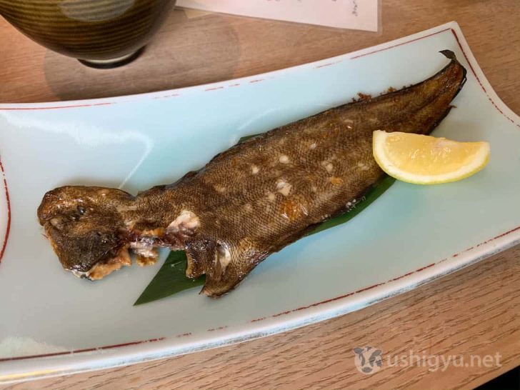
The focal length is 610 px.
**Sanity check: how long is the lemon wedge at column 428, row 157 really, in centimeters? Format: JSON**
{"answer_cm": 6.2}

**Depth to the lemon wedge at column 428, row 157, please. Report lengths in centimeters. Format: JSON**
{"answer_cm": 33.6}

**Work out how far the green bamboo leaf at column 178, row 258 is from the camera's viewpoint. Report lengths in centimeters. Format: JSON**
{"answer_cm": 32.1}

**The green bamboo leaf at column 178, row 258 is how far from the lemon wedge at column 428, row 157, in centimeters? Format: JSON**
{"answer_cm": 14.6}

